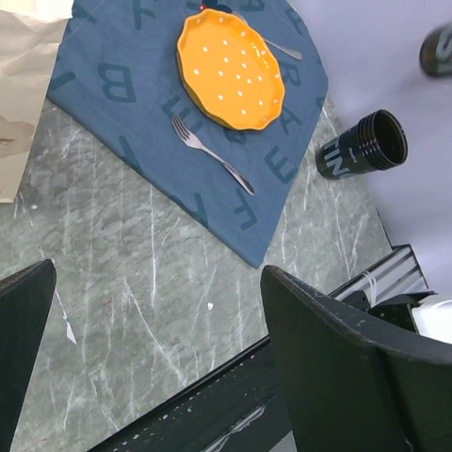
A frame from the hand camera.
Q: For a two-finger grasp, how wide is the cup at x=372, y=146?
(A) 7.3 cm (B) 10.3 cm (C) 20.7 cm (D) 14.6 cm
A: (A)
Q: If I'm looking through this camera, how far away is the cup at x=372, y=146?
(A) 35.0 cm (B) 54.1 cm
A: (B)
